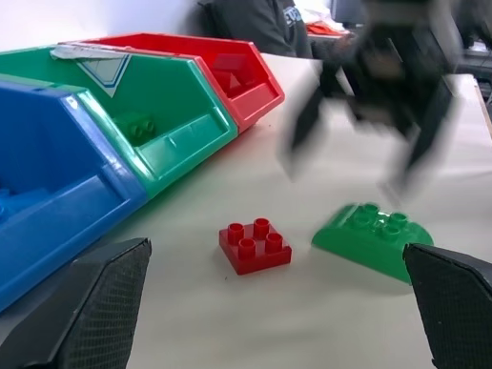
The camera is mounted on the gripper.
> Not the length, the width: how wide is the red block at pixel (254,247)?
roughly 3.2 cm
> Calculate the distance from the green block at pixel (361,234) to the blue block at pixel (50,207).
roughly 15.2 cm
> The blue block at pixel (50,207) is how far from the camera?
roughly 15.9 cm
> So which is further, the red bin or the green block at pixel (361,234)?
the red bin
